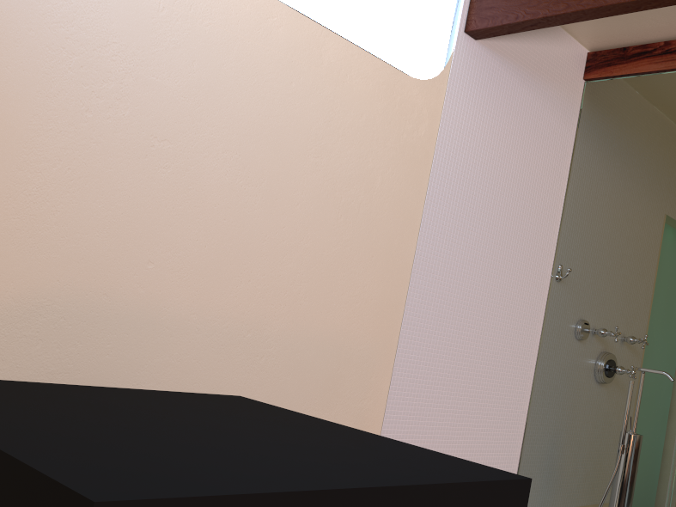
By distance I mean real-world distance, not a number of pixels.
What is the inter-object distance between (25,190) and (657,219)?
8.82 ft

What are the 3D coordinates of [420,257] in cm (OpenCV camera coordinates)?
(31, 2, 292)

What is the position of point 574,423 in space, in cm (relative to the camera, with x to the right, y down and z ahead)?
(106, 76, 345)

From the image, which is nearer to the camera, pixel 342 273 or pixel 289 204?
pixel 289 204

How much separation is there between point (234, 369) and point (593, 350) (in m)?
1.88

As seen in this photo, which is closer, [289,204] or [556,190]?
[289,204]

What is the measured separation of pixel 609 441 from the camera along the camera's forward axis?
11.0 ft

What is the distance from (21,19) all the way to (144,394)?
0.93m

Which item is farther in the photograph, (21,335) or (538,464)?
(538,464)

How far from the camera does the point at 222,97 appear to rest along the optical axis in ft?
7.20

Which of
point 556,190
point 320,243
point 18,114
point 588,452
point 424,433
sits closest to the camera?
point 18,114

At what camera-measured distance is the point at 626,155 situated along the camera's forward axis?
3570 millimetres

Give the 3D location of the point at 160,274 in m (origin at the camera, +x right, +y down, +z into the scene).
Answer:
(-0.49, 0.06, 2.06)

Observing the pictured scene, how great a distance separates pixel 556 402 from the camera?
3528mm

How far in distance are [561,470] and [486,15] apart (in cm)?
200

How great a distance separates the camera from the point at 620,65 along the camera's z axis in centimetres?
369

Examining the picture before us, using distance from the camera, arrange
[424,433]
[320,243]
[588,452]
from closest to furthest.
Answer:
1. [320,243]
2. [424,433]
3. [588,452]

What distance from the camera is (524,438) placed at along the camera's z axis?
11.8ft

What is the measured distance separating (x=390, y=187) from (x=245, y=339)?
827 mm

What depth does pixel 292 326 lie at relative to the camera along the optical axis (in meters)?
2.45

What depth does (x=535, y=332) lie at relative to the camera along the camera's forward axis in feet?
11.8

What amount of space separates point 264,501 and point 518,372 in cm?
280

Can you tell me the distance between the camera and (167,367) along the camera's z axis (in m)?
2.10
